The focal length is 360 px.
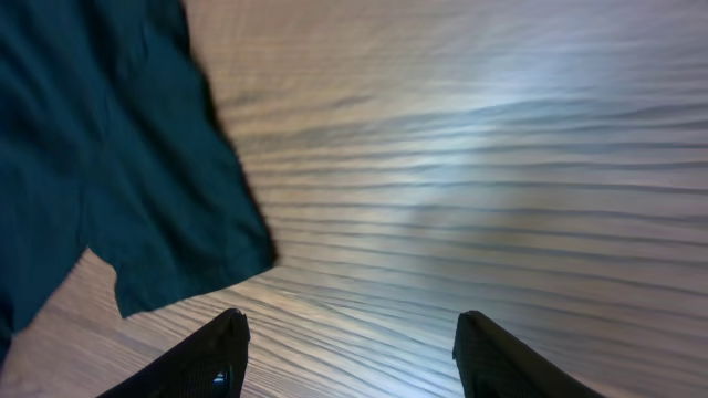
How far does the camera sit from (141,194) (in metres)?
0.252

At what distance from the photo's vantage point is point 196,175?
0.235 metres

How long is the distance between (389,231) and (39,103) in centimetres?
31.1

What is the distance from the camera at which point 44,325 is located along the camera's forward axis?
0.330 metres

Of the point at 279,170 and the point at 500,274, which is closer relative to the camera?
the point at 500,274

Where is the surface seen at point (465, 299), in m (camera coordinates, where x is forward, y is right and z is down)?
(0.179, 0.057, 0.051)

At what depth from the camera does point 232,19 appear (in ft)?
0.708

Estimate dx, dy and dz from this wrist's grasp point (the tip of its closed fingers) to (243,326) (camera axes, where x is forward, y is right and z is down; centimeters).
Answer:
(0.1, -2.8, 0.0)

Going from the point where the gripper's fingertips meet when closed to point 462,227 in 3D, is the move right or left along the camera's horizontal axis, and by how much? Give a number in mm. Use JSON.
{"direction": "right", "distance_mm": 55}

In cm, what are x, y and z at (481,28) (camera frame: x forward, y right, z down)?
(16.4, 6.0, -7.8)

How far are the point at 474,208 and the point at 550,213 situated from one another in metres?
0.033

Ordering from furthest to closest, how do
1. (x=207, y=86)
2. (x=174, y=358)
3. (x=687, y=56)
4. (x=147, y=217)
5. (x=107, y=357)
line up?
1. (x=107, y=357)
2. (x=147, y=217)
3. (x=207, y=86)
4. (x=687, y=56)
5. (x=174, y=358)

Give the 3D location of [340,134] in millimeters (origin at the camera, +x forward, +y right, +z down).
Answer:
(196, -6, -34)

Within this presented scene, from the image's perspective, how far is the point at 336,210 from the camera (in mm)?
201

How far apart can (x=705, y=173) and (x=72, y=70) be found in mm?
385

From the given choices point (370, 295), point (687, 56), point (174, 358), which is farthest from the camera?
point (370, 295)

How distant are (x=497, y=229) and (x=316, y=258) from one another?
0.327 ft

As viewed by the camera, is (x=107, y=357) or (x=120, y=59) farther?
(x=107, y=357)

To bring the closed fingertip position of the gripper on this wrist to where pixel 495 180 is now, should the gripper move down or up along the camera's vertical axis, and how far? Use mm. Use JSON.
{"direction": "up", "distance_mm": 43}

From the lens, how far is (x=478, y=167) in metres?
0.170

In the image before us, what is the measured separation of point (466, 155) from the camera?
0.564ft

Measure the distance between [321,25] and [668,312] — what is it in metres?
0.209

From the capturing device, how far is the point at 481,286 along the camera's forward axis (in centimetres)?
17.5

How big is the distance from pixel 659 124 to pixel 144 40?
290mm

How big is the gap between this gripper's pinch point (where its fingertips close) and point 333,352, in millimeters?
130

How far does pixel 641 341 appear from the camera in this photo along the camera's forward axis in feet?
0.497

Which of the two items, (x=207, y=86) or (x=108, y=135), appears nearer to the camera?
(x=207, y=86)
